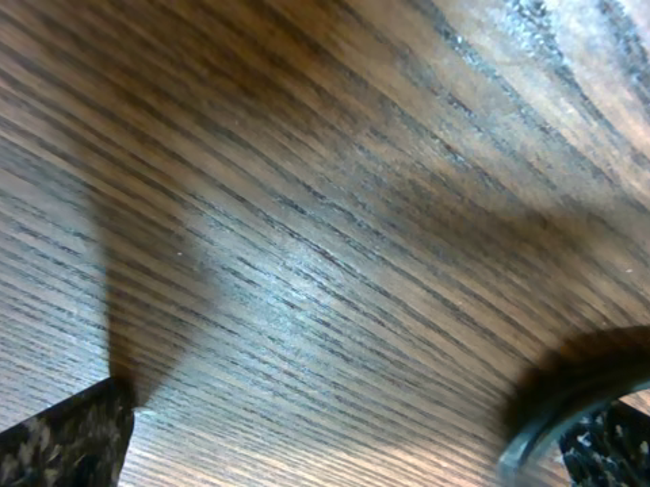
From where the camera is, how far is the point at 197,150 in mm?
66

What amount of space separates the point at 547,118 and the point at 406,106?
2.0 cm

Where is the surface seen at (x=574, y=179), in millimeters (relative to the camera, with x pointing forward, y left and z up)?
(64, -38, 10)

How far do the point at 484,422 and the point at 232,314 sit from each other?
0.061m

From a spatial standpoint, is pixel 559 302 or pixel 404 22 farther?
pixel 559 302

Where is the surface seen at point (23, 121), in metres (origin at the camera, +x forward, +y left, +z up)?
(0.065, 0.043, 0.018)

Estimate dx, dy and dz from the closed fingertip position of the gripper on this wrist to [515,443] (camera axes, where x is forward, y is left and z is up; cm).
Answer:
(0.2, -3.9, -1.1)

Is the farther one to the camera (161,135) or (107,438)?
(107,438)

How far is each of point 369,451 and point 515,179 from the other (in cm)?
7.3

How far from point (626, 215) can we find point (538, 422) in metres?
0.050

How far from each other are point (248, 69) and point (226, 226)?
25 millimetres

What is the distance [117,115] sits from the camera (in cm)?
6.4

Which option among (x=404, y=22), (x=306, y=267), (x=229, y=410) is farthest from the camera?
(x=229, y=410)

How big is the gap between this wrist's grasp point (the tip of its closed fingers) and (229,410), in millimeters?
25

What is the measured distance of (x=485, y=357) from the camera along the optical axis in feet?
0.281

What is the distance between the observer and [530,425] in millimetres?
93

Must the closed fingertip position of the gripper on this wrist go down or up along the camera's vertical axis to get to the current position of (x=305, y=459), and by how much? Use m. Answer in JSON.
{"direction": "down", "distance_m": 0.019}

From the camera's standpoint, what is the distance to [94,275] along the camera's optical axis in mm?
80

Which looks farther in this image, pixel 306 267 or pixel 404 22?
pixel 306 267

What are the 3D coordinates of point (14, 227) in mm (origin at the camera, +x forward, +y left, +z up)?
(75, 52, 3)

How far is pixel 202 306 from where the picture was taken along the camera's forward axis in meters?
0.082

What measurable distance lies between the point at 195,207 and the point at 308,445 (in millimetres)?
65

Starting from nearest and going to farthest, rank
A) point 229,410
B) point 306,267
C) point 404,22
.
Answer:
point 404,22 → point 306,267 → point 229,410

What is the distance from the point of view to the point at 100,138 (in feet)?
0.215

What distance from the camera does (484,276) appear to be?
0.246 feet

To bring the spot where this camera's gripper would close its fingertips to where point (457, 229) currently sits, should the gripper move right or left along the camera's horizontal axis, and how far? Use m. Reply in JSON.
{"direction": "right", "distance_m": 0.018}

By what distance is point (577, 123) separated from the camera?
0.060 meters
